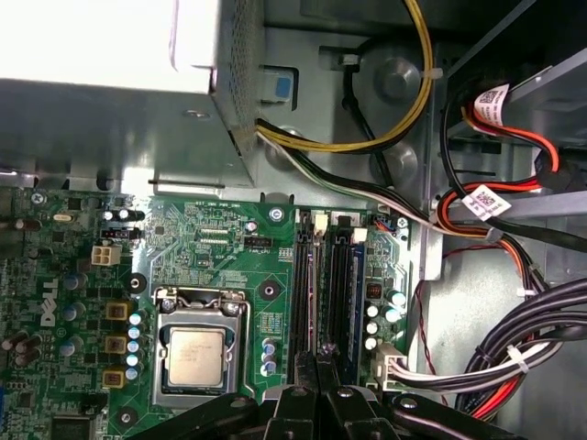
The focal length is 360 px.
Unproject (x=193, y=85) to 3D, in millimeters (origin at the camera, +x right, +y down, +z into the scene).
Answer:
(-18, -25, 66)

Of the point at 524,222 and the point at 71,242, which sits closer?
the point at 524,222

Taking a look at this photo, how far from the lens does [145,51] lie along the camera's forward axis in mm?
66

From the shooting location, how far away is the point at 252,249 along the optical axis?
0.207m

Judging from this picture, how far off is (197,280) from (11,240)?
0.341ft

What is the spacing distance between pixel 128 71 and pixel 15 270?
0.628 ft

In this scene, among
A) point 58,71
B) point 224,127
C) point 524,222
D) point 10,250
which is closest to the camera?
point 58,71

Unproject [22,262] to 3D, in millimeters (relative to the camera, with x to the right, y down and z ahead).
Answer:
(-151, 22, 200)

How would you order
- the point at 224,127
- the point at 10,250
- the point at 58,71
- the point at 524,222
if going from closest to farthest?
the point at 58,71, the point at 224,127, the point at 524,222, the point at 10,250

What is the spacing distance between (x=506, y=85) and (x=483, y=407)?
14.1 cm

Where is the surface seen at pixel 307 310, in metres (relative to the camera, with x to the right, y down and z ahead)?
(0.008, 0.048, 0.203)

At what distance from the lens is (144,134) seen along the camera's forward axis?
10.0 centimetres

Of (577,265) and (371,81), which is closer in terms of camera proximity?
(577,265)

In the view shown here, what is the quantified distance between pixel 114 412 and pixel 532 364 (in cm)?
21.4

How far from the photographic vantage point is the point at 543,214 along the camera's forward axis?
125 millimetres

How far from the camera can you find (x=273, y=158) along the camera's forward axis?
0.711 ft

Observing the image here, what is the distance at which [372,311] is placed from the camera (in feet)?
0.652

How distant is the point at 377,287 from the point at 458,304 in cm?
6.3

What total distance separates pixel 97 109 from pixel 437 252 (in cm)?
19.5

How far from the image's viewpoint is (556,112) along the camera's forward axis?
0.164 meters

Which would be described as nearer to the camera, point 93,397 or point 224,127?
point 224,127

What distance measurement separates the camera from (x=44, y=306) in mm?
200

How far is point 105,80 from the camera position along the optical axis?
0.214 ft
